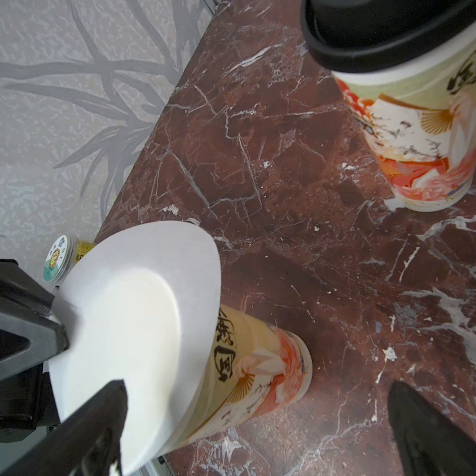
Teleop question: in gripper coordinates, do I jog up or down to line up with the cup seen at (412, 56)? In the gripper's own frame, the vertical direction toward the cup seen at (412, 56) is up.
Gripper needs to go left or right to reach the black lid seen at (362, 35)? Right!
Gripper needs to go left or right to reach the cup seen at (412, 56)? Right!
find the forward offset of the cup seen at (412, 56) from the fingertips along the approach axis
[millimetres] Close to 57 mm.
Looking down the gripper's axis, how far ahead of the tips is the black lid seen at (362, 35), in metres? Close to 0.067 m.
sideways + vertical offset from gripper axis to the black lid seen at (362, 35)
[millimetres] Go 42 mm to the right and 108 mm up.
